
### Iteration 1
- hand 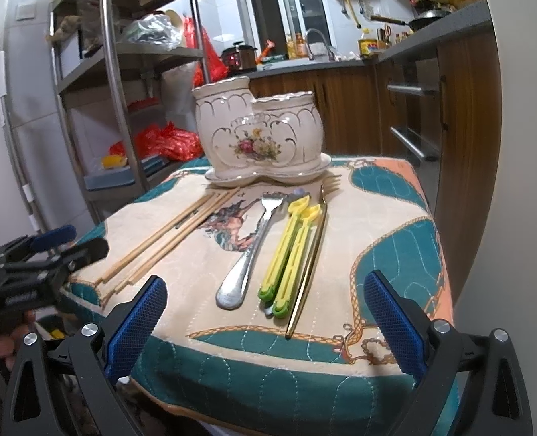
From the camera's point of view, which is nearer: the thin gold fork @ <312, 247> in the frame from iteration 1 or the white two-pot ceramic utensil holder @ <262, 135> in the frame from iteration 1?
The thin gold fork @ <312, 247> in the frame from iteration 1 and the white two-pot ceramic utensil holder @ <262, 135> in the frame from iteration 1 differ in depth, and the closer of them is the thin gold fork.

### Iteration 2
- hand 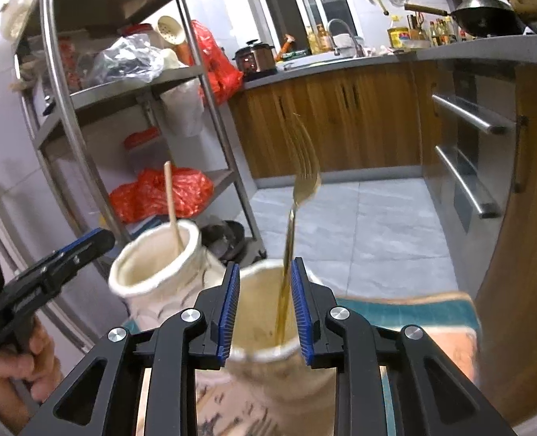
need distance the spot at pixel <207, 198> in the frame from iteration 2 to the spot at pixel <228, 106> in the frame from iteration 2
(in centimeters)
As the crow flies, the spot at pixel <207, 198> in the frame from iteration 2 to the spot at pixel <228, 106> in the frame from iteration 2 is 105.5 cm.
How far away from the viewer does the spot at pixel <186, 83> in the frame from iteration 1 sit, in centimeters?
The distance between the camera and the spot at pixel <186, 83> in the frame from iteration 1 comes out to 104.7 cm.
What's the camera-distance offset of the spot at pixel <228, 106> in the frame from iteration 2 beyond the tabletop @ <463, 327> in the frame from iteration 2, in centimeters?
Subtracting the depth of the tabletop @ <463, 327> in the frame from iteration 2 from that of the spot at pixel <228, 106> in the frame from iteration 2 gives 138.1 cm.
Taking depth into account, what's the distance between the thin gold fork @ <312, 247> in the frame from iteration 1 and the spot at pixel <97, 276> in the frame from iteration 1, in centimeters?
The spot at pixel <97, 276> in the frame from iteration 1 lies at a distance from the thin gold fork @ <312, 247> in the frame from iteration 1 of about 21.3 cm.
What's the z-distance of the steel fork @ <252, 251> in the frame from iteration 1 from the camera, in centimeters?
The steel fork @ <252, 251> in the frame from iteration 1 has a depth from the camera of 21.0 cm.
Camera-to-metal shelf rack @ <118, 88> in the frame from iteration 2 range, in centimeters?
The metal shelf rack @ <118, 88> in the frame from iteration 2 appears at a camera distance of 46.1 cm.
